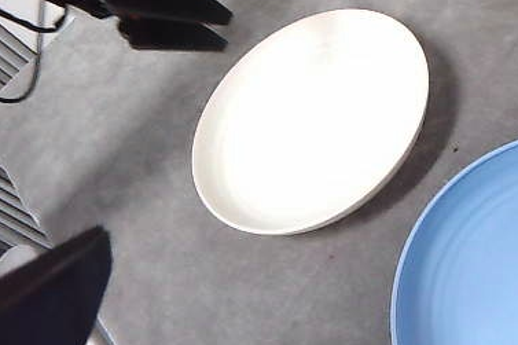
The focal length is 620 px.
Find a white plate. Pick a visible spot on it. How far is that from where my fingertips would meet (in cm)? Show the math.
Where the fingertips would meet: at (342, 244), depth ≈ 12.3 cm
White plate: at (309, 124), depth ≈ 48.0 cm
Forward = object depth − fingertip depth = 48.0 − 12.3 = 35.7 cm
Right of the fingertips ≈ -2.3 cm
Down from the fingertips ≈ -0.7 cm
Total distance = √(forward² + right² + down²) = √(35.7² + (-2.3)² + (-0.7)²) = 35.8 cm
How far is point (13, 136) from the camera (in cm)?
68.1
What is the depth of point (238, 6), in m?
0.637
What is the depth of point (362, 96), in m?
0.465
